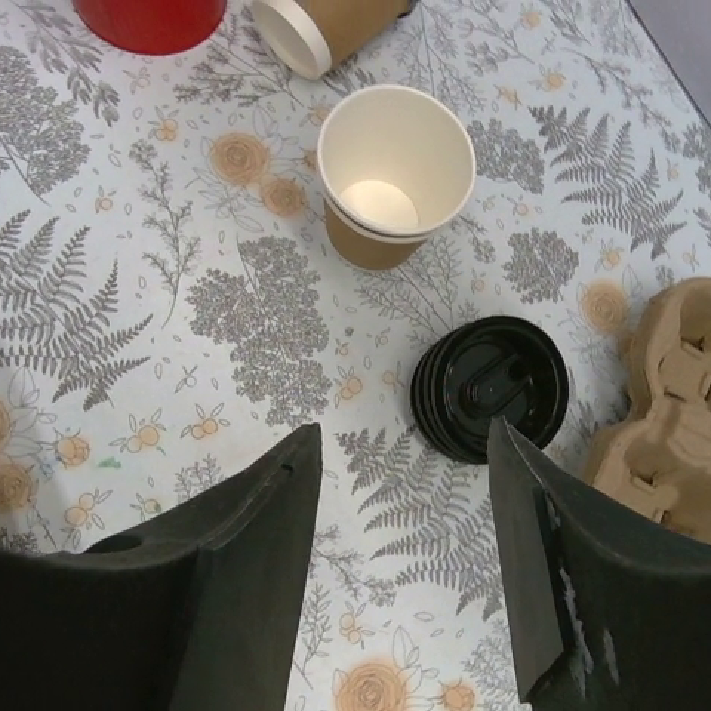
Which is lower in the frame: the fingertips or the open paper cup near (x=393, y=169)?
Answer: The fingertips are lower in the frame.
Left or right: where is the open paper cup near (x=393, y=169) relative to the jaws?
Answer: Left for the open paper cup near (x=393, y=169).
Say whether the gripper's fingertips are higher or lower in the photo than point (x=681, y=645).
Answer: The gripper's fingertips are higher in the photo.
